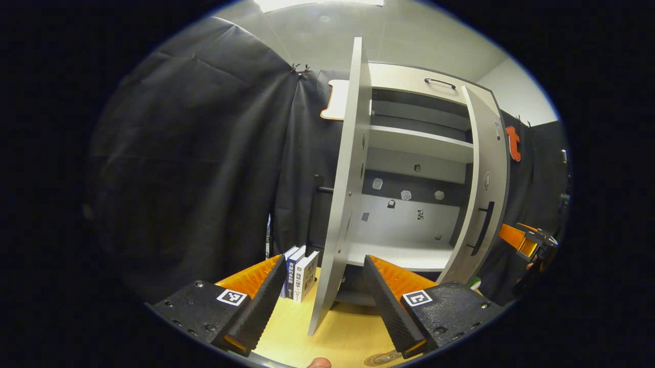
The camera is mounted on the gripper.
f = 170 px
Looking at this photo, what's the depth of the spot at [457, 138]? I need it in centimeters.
52.6
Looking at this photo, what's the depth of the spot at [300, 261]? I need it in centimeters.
48.8
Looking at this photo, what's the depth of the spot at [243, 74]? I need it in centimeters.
42.4
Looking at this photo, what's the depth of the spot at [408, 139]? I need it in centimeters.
45.1
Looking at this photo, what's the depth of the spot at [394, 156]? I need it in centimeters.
63.7
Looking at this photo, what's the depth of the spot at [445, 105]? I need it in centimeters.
36.6
